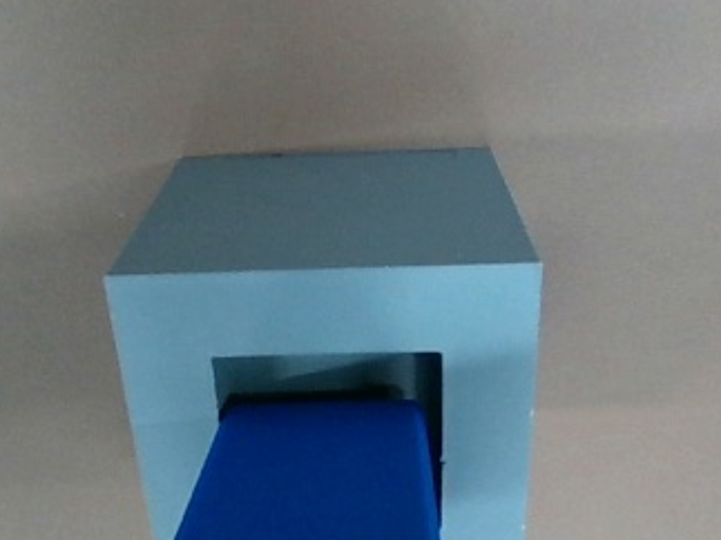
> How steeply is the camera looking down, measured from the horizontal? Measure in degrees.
67
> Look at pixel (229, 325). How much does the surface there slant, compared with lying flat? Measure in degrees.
4
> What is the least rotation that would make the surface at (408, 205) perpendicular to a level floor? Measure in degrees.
1
